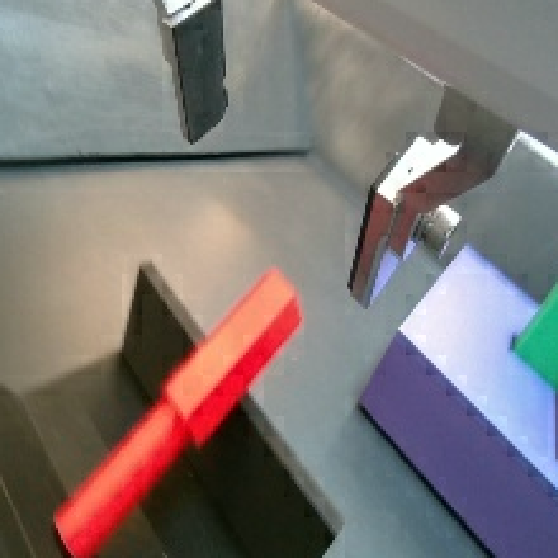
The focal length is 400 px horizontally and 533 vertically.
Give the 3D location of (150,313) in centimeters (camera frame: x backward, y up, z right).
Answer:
(-18.0, -1.2, -5.9)

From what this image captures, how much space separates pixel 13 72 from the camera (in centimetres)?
26.3

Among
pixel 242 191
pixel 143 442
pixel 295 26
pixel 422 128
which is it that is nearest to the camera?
pixel 143 442

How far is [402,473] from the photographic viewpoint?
0.250m

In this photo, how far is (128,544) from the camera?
0.145 meters

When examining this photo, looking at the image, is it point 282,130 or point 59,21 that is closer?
point 59,21

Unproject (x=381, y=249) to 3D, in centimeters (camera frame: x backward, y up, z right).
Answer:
(-12.0, 0.7, 3.0)

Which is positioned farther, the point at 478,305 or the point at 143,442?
the point at 478,305

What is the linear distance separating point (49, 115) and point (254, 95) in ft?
0.860

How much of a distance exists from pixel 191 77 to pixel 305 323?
0.573ft

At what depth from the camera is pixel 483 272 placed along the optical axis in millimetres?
397

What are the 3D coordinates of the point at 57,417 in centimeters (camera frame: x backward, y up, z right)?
(-16.2, -4.4, -9.4)

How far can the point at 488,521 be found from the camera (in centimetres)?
23.3

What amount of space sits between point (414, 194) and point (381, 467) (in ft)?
0.567

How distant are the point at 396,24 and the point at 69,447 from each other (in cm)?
16.2

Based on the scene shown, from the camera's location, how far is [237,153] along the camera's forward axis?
1.497ft

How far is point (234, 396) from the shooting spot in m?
0.144

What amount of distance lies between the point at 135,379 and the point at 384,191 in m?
0.141

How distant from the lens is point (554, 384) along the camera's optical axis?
0.292m

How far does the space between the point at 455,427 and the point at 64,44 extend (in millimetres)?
341

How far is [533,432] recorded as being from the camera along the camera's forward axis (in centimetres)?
23.7

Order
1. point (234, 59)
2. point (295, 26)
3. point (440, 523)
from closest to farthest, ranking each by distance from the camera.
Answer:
1. point (440, 523)
2. point (234, 59)
3. point (295, 26)

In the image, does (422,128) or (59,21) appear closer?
(59,21)
